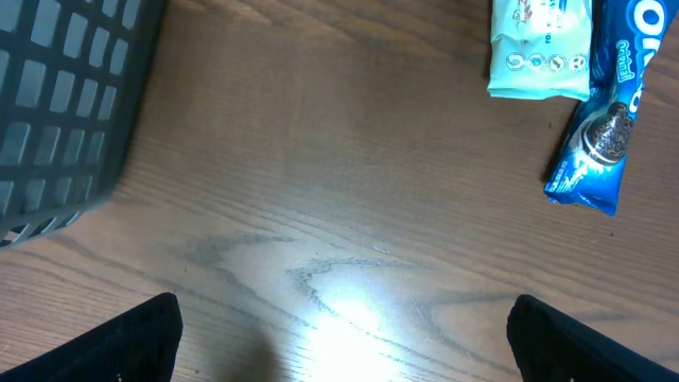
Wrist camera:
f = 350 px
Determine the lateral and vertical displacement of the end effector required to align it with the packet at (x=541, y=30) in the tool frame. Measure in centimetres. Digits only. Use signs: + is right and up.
15.1, 6.9

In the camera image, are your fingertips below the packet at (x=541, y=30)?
yes

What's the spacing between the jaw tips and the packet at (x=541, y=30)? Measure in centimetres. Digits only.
27.1

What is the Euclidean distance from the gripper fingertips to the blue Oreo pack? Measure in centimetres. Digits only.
30.0

